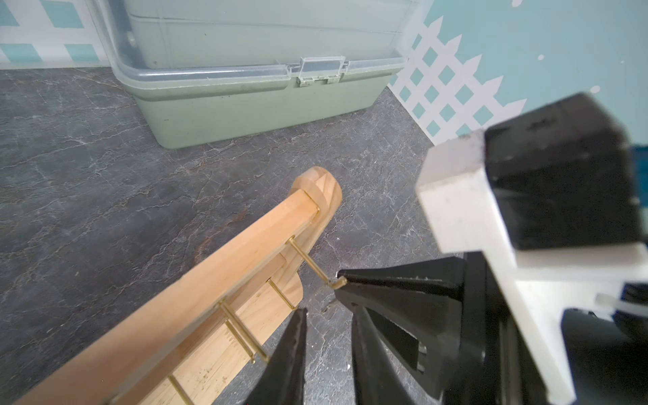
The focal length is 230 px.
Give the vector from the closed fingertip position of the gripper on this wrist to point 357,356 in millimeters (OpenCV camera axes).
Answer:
(10, 1, -18)

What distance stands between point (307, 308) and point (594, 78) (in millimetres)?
549

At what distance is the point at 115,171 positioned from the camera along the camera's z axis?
263 mm

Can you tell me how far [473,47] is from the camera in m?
0.472

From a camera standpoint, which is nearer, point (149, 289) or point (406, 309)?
point (406, 309)

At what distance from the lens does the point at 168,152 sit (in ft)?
0.972

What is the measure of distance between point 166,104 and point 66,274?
175mm

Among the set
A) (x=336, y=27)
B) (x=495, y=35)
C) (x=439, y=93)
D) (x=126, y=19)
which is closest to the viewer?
(x=126, y=19)

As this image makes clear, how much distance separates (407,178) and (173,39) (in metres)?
0.395

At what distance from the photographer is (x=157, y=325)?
0.079 m

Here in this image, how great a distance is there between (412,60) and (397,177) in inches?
13.35

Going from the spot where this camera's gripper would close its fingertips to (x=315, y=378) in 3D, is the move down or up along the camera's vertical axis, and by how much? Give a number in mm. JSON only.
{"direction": "down", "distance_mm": 130}

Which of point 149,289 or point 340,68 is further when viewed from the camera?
point 340,68

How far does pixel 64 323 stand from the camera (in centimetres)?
19.5

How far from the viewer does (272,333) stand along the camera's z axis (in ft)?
0.767

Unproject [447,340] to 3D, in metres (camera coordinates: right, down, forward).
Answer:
(0.054, 0.060, 0.101)

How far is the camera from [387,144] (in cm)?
47.1

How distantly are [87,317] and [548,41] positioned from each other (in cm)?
71.4

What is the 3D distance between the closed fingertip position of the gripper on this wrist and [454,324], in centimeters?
5.9

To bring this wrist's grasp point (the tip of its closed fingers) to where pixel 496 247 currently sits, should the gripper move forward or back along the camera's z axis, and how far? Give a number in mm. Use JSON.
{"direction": "back", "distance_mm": 28}

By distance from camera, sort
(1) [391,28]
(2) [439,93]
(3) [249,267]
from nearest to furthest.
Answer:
(3) [249,267] < (1) [391,28] < (2) [439,93]

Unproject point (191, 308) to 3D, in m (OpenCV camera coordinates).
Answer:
(-0.051, 0.040, 0.086)

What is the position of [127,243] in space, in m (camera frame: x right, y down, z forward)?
(-0.208, 0.046, 0.236)

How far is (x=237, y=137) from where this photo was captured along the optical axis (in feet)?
1.123

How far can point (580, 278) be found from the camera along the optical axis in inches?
2.37

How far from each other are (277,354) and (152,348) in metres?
0.045

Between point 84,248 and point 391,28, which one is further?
point 391,28
